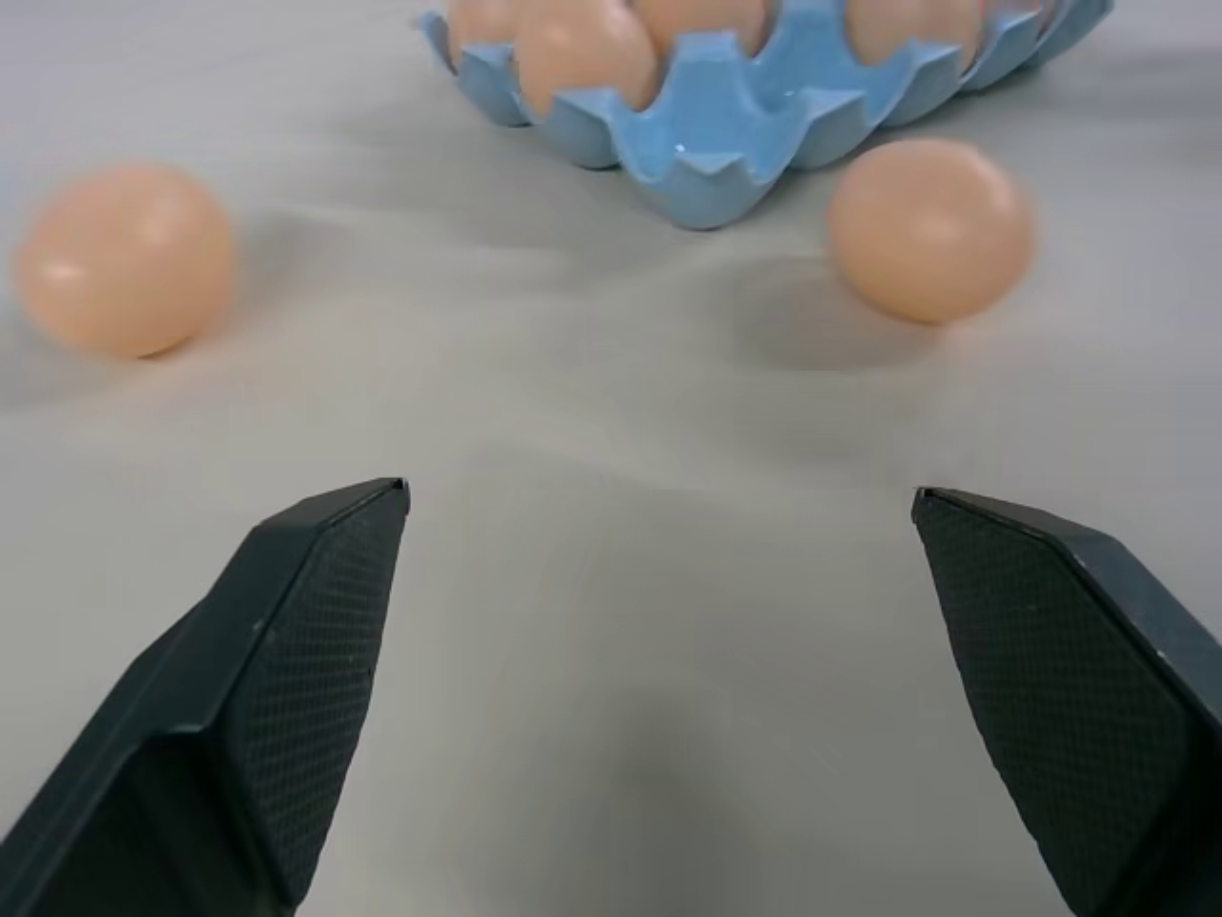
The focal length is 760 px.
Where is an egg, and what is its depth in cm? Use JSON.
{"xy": [575, 42], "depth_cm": 21.0}
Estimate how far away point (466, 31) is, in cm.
23.9
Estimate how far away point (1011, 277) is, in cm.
17.0
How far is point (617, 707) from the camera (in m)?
0.113
